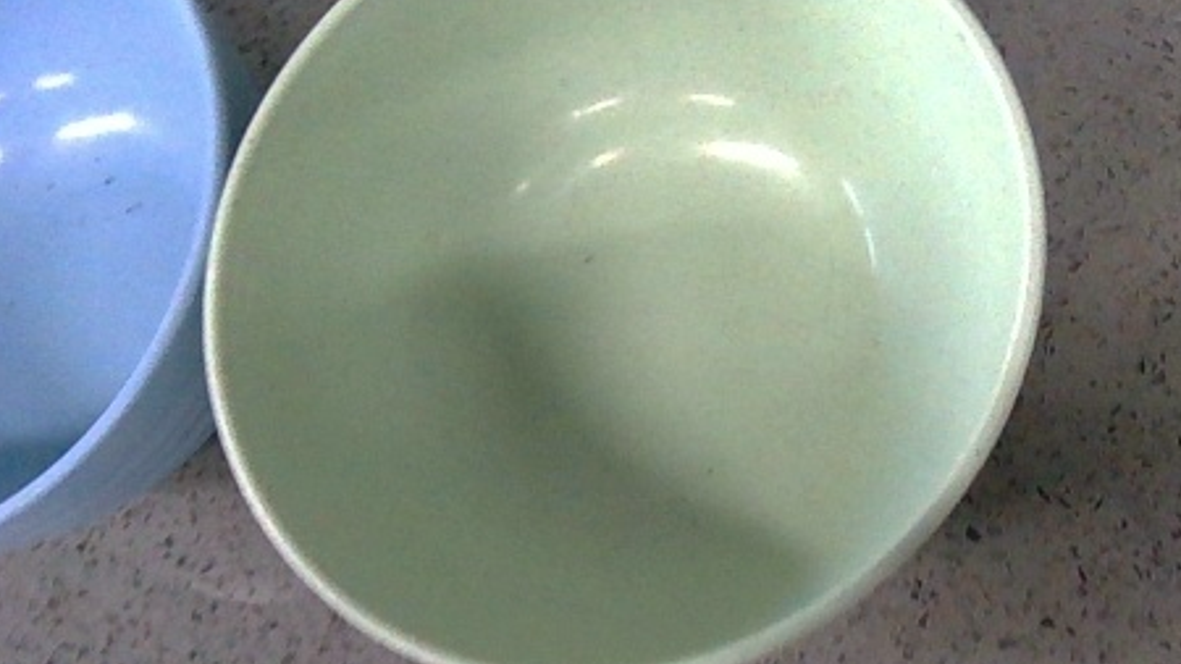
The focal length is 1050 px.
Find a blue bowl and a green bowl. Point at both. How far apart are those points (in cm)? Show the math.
Blue bowl: pixel (53, 103), depth ≈ 24.1 cm
Green bowl: pixel (625, 263), depth ≈ 22.0 cm
Difference in the image plane ≈ 14.1 cm
Depth difference = 24.1 − 22.0 = 2.1 cm
Distance = √(difference in the image plane² + depth difference²) = √(14.1² + 2.1²) = 14.3 cm
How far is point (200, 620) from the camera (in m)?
0.229
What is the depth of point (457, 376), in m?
0.214
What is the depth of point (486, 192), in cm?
21.2
